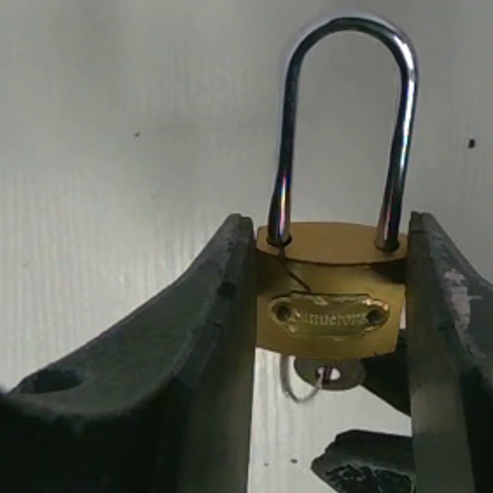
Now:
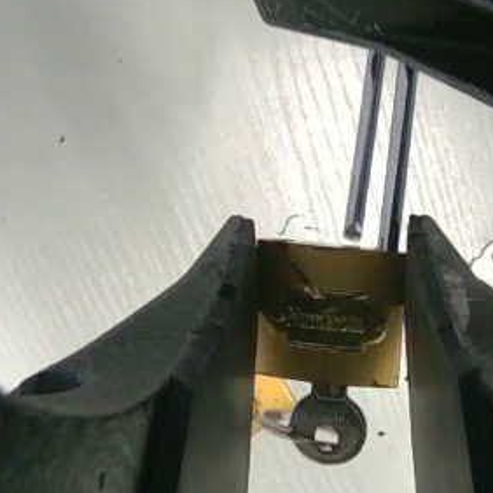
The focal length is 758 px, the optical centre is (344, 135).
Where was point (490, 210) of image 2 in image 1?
hidden
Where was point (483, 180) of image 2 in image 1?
hidden
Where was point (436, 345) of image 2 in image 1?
on the gripper
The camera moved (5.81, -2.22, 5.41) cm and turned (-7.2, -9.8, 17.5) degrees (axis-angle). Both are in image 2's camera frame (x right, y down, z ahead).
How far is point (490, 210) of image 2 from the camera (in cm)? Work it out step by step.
Same point in image 1: hidden, so can't triangulate
Estimated depth ≈ 28.8 cm
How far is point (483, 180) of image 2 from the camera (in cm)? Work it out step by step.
Same point in image 1: hidden, so can't triangulate
Estimated depth ≈ 28.5 cm
